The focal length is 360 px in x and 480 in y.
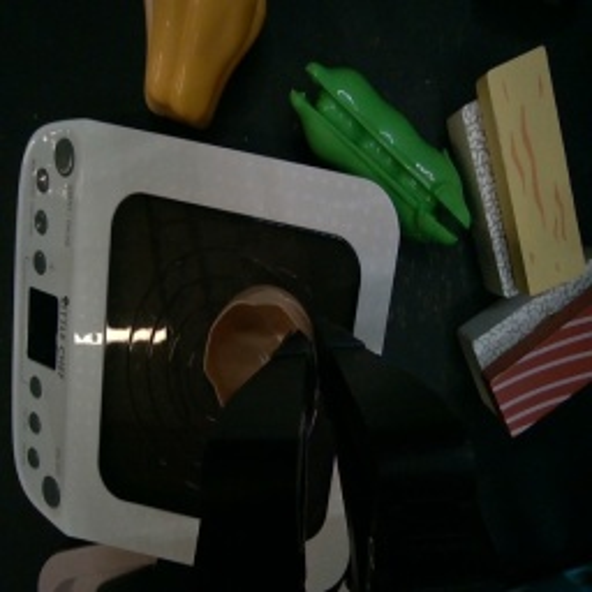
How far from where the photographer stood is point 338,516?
180 millimetres

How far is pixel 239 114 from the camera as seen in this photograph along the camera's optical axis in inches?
7.46

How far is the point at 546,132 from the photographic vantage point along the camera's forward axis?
0.518 ft

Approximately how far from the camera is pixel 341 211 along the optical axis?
16.5 centimetres

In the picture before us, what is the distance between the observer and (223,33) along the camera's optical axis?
15.9 cm

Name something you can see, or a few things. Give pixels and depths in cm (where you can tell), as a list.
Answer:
- brown eggshell (241,343)
- orange pepper (200,52): 15.8 cm
- green pea pod (382,151)
- stove (93,301): 17.7 cm
- wooden block (530,163): 16.0 cm

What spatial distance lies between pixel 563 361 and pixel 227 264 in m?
0.160

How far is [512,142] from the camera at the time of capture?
0.160m

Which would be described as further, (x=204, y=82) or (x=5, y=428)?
(x=5, y=428)

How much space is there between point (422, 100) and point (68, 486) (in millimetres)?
237

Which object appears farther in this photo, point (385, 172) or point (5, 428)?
point (5, 428)

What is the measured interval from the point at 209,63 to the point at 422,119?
10.7cm

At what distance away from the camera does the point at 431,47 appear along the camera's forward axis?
183 mm

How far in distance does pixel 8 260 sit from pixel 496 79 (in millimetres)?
262

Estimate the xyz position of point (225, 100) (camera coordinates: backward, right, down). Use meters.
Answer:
(-0.189, -0.038, -0.076)

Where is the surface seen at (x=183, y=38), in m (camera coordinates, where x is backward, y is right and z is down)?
(-0.155, -0.049, -0.083)

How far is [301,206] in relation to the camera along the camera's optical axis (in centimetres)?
16.6
